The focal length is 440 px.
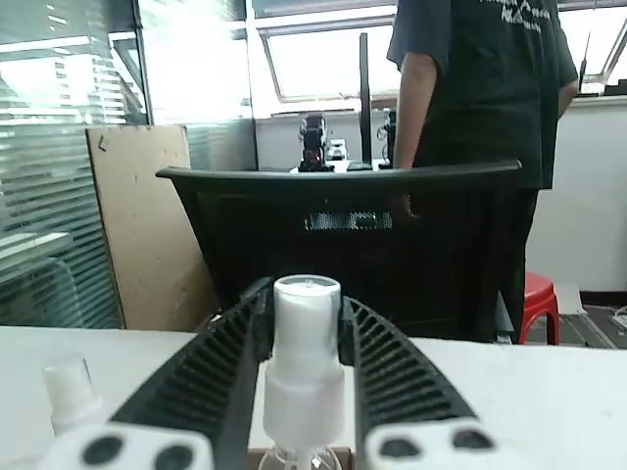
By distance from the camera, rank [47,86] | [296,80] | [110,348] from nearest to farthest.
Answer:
1. [110,348]
2. [47,86]
3. [296,80]

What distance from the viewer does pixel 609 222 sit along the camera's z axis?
2.097 metres

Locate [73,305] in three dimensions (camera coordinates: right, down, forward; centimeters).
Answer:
(-57.2, 15.9, 100.3)

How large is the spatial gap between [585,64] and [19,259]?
2.261 m

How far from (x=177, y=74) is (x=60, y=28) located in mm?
450

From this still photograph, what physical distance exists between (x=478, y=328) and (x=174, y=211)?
3.280 feet

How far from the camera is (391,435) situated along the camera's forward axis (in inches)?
3.00

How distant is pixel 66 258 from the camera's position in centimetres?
97.7

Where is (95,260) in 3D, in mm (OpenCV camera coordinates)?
(-551, 60, 1057)

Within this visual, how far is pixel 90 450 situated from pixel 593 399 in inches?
18.19

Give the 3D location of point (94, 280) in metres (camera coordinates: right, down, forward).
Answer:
(-0.552, 0.107, 1.055)

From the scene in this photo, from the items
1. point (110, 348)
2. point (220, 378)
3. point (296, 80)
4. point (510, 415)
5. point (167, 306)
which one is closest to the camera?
point (220, 378)

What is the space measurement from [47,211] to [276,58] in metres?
1.600

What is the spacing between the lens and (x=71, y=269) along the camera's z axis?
3.248 feet

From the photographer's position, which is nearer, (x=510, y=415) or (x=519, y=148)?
(x=510, y=415)

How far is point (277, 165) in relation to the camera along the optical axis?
7.494ft

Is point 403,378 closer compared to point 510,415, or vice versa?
point 403,378

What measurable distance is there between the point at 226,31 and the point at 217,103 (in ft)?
1.010

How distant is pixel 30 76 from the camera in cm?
88.9

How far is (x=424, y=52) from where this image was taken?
0.877 meters

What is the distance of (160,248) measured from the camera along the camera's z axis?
1.270 meters

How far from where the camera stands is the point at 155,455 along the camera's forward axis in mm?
70

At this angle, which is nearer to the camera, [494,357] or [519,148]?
[494,357]
